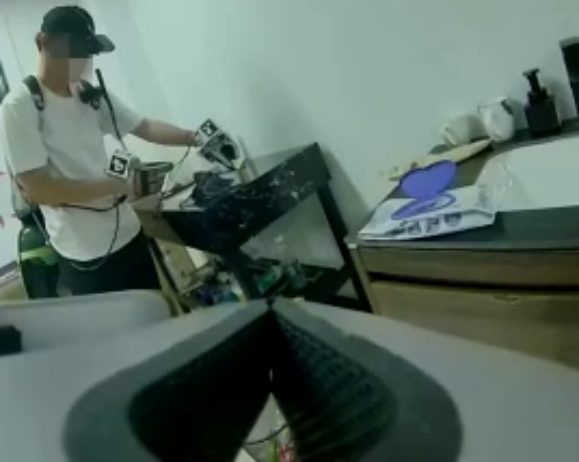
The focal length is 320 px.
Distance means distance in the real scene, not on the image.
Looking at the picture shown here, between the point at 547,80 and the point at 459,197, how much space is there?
0.41 metres

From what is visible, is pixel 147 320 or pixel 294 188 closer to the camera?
pixel 147 320

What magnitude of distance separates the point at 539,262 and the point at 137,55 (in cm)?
208.0

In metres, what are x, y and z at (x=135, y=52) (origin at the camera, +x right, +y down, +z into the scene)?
(-0.943, -1.040, 1.634)

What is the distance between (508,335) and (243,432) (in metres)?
0.50

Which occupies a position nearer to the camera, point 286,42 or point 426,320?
point 426,320

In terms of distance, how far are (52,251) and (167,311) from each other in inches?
49.72

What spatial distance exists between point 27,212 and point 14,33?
1403 millimetres

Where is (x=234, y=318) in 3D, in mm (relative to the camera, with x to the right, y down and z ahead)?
(-17, 27, 102)

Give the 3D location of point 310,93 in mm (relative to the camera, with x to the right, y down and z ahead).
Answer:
(74, -462, 1037)

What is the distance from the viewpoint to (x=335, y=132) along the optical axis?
1.06 meters

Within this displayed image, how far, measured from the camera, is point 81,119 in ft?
3.08

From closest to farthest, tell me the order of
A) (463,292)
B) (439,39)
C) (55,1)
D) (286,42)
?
1. (463,292)
2. (439,39)
3. (286,42)
4. (55,1)

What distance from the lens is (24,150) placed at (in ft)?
2.67

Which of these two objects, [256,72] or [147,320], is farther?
[256,72]

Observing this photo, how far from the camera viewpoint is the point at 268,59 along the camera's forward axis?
1068 mm

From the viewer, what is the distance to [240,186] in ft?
3.08

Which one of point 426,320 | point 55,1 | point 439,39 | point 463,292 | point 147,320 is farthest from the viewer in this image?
point 55,1

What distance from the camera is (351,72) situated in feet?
2.90

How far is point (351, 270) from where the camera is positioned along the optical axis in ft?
4.24

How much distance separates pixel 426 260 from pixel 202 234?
64.3cm

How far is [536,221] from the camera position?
1.281 feet

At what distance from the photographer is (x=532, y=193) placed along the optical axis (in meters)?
0.54
